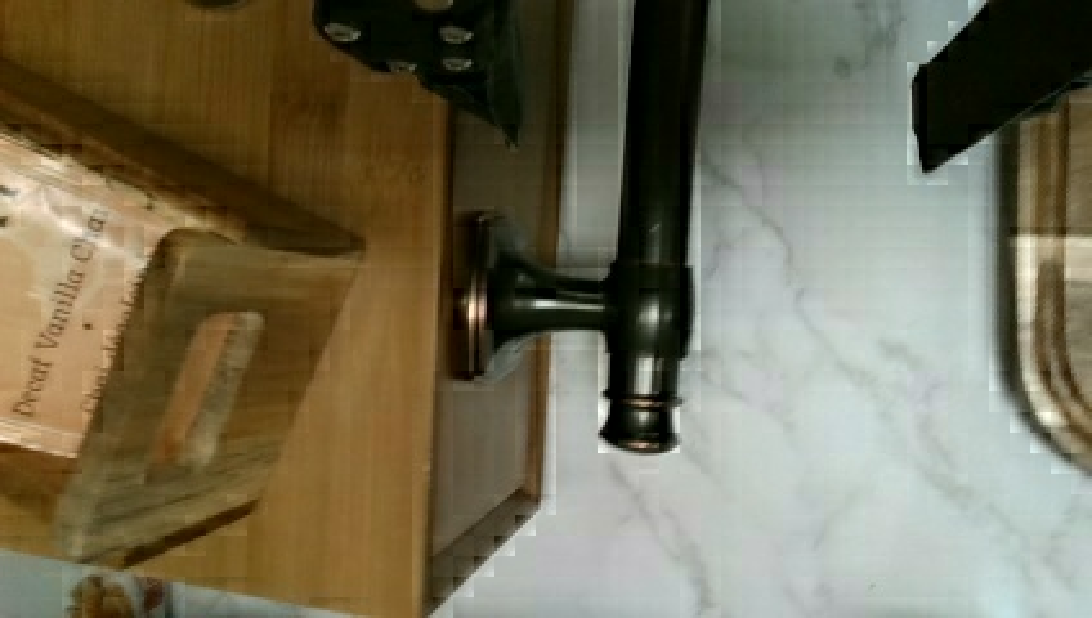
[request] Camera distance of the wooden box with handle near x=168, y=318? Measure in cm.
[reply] 14.8 cm
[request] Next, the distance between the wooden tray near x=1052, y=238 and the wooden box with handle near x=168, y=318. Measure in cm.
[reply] 26.6 cm
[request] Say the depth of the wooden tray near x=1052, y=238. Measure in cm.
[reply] 26.6 cm
